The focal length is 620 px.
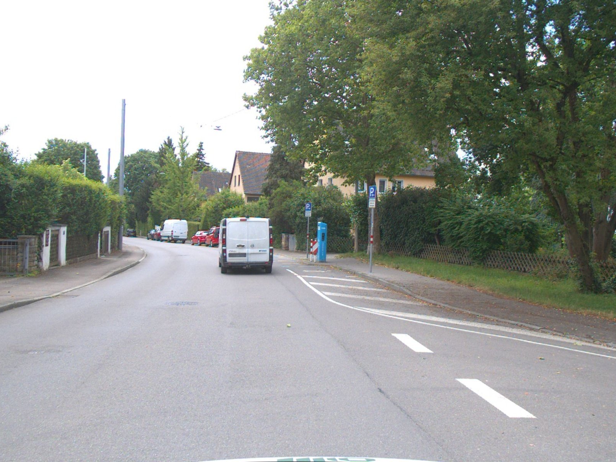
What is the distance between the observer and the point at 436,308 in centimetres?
1334

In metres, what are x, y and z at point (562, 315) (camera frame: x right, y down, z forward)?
(5.00, 1.57, 12.35)

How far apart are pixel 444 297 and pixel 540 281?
20.6 ft

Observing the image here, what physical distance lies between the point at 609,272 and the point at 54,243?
1846 centimetres

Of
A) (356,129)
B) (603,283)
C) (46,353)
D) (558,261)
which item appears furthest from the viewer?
(356,129)

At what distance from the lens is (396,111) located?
15.4 metres

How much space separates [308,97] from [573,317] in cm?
1949

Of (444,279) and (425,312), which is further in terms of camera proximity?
(444,279)

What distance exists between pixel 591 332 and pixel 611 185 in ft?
21.9

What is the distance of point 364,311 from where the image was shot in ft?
40.6

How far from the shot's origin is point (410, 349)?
8.40 meters

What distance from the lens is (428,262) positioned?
1010 inches

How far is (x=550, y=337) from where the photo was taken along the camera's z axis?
10.3 meters

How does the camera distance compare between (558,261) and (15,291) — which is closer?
(15,291)

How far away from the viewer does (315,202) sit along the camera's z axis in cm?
4215

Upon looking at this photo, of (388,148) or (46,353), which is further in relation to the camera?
(388,148)

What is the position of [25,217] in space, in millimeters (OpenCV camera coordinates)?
(-8666, -394, 18863)

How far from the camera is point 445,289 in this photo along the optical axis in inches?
646

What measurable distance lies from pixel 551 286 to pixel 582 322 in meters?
7.57

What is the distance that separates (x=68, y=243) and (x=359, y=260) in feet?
44.0

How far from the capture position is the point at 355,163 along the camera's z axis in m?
30.4

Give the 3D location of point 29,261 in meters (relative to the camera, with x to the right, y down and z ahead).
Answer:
(-8.30, 0.88, 18.38)

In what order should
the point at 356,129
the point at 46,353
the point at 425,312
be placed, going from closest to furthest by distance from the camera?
1. the point at 46,353
2. the point at 425,312
3. the point at 356,129
